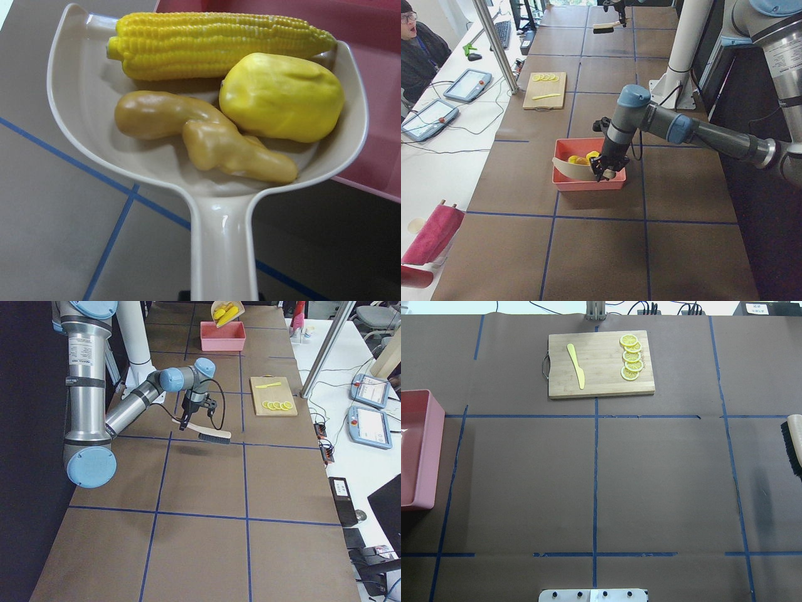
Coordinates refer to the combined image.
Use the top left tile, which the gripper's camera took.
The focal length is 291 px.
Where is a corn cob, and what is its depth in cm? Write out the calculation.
Pixel: (220, 43)
Edge pixels: (108, 46), (333, 46)
Apparent size = 333 - 108 = 225 px
Real size ≈ 17.7 cm
Distance from the camera = focal length · real size / apparent size = 291 · 17.7 / 225 = 22.9 cm
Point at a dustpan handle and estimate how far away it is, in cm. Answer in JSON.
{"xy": [222, 250], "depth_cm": 15.0}
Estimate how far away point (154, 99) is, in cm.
19.9
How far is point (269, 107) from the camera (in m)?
0.199
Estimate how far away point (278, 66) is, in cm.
20.2
